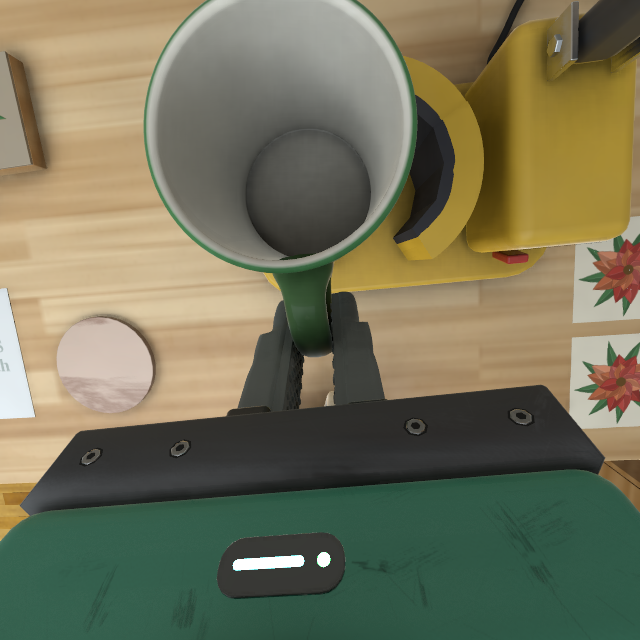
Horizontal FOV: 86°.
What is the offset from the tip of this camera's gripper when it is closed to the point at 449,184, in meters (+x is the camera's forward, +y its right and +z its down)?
(0.057, 0.085, -0.085)

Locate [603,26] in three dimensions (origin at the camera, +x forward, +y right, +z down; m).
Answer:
(0.166, 0.138, -0.143)

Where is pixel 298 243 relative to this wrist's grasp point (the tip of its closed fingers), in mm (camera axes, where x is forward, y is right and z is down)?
(24, -11, -39)

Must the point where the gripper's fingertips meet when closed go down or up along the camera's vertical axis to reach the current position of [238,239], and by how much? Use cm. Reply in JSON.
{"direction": "up", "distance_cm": 2.9}

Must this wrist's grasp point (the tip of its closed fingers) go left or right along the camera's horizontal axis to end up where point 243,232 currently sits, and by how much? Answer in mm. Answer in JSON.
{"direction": "left", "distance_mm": 35}

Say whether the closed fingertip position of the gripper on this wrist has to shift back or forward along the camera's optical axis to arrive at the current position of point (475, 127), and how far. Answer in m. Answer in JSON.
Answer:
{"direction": "forward", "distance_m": 0.051}

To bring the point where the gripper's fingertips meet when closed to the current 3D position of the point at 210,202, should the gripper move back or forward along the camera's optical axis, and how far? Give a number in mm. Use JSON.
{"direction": "back", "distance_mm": 31}

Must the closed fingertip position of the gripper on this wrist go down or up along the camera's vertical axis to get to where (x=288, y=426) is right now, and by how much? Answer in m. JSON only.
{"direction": "down", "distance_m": 0.027}

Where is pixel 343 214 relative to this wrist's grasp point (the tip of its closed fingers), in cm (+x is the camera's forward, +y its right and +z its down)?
(2.0, 1.4, -5.4)

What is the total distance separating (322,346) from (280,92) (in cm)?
10.8

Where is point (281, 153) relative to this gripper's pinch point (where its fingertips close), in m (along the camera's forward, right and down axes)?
(0.017, -0.020, -0.086)

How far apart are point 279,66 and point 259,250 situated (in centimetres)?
6.8

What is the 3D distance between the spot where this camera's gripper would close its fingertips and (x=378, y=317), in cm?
20.0

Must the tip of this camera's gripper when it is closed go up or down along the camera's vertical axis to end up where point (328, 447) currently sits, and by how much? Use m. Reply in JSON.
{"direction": "down", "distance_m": 0.029}

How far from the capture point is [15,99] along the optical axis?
12.69 inches

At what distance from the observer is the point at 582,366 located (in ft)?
1.15

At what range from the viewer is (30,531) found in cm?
6.1

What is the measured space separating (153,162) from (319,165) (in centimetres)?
10.1

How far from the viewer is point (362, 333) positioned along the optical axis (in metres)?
0.12

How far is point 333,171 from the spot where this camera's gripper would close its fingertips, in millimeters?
78
